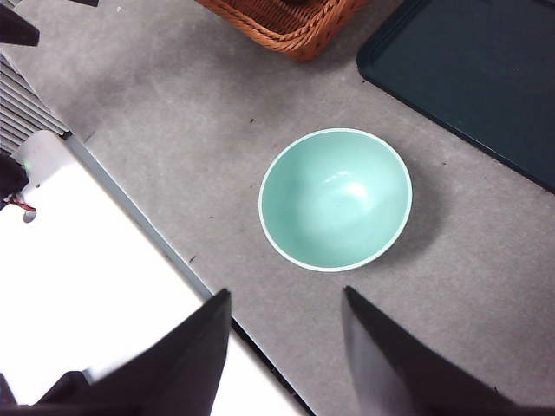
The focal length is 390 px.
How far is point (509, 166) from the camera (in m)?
0.325
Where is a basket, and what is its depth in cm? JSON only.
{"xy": [284, 23], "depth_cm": 44.4}
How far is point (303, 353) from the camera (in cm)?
32.4
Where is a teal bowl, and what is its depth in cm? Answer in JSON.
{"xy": [336, 195], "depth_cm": 36.1}
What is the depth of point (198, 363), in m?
0.090
